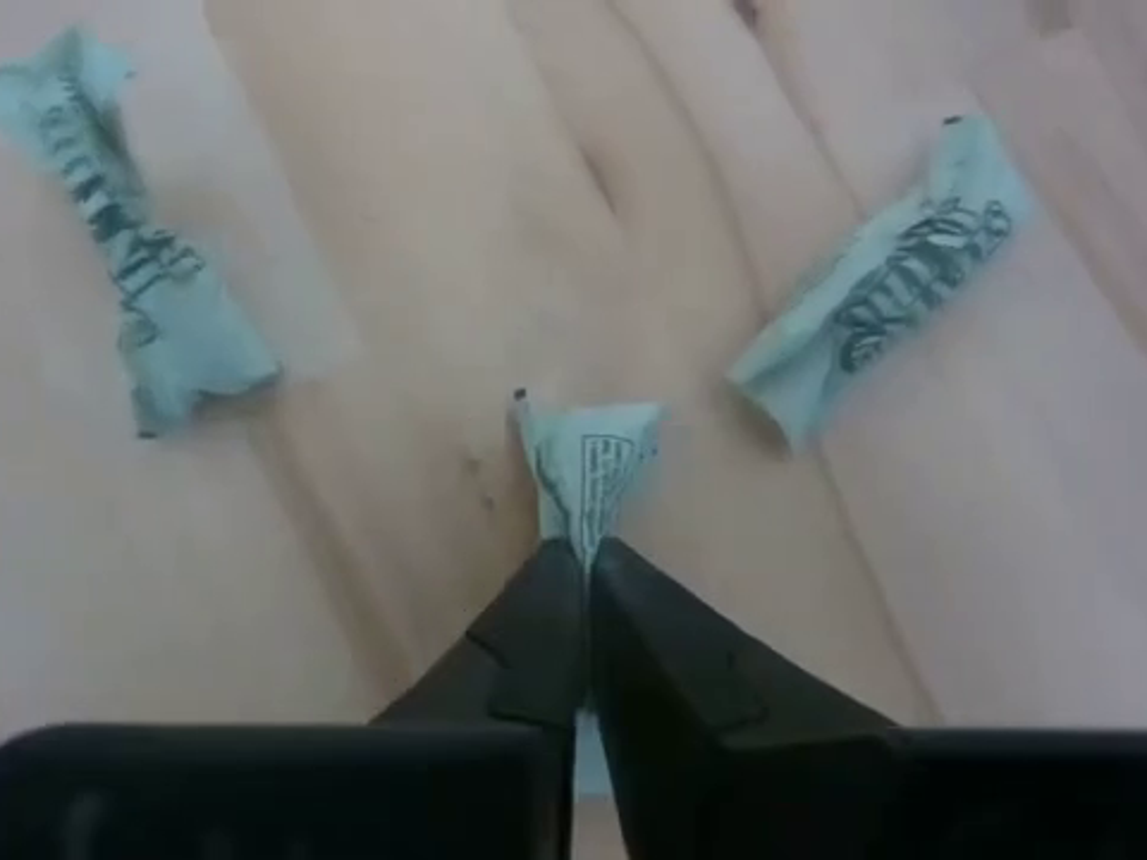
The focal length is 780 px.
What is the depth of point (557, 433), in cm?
11.3
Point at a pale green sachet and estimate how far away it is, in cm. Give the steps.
Pixel: (194, 349)
Opposite edges: (38, 53), (208, 396)
Apparent size = sqrt((208 - 38)**2 + (396 - 53)**2) = 383 px
Actual size ~ 4.8 cm
Distance from the camera = focal length * actual size / apparent size = 780 * 4.8 / 383 = 9.8 cm
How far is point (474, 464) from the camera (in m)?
0.12
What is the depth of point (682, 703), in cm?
6.5
